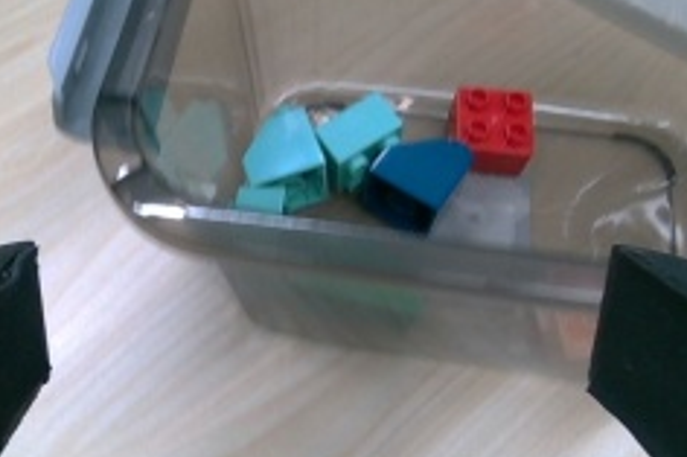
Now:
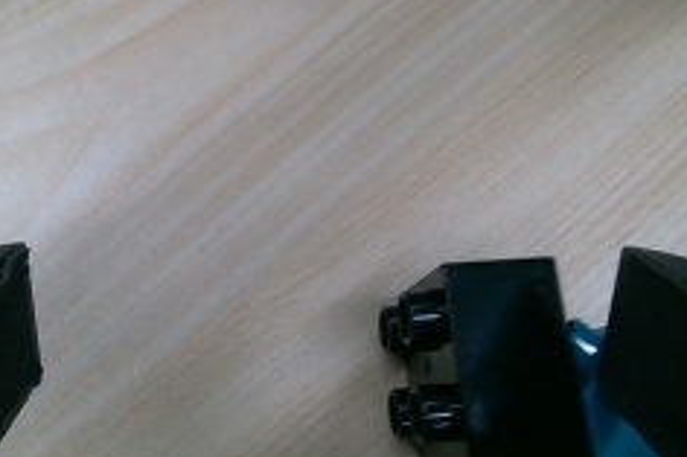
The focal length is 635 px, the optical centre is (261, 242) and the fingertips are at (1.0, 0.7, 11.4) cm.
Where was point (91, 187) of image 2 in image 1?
out of view
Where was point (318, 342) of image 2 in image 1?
out of view
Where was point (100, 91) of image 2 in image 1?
out of view
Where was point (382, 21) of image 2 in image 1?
[424, 418]
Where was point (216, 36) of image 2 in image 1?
[320, 429]
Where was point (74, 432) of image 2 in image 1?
out of view
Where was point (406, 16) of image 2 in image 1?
[438, 413]
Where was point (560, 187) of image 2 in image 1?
out of view
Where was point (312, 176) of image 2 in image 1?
out of view
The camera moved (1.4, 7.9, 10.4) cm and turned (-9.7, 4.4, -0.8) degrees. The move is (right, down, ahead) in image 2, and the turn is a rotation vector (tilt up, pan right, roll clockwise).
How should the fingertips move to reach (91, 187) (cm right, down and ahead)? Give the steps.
Match in image 1: out of view, so can't triangulate
Estimated depth ~ 13.9 cm
Right of the camera = (x - centre x) * depth / focal length = (91 - 261) * 13.9 / 635 = -3.7 cm
Down from the camera = (y - centre y) * depth / focal length = (187 - 242) * 13.9 / 635 = -1.2 cm
Offset = (right, down, depth) - fingertips = (-3.7, -1.2, 13.9) - (1.0, 0.7, 11.4) = (-4.7, -1.9, 2.5) cm
Between the fingers? no
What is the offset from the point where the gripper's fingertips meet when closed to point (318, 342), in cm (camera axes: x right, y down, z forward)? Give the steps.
Match in image 1: out of view, so can't triangulate
Estimated depth ~ 13.2 cm
Right of the camera = (x - centre x) * depth / focal length = (318 - 261) * 13.2 / 635 = 1.2 cm
Down from the camera = (y - centre y) * depth / focal length = (342 - 242) * 13.2 / 635 = 2.1 cm
Offset = (right, down, depth) - fingertips = (1.2, 2.1, 13.2) - (1.0, 0.7, 11.4) = (0.2, 1.4, 1.8) cm
Between the fingers? no
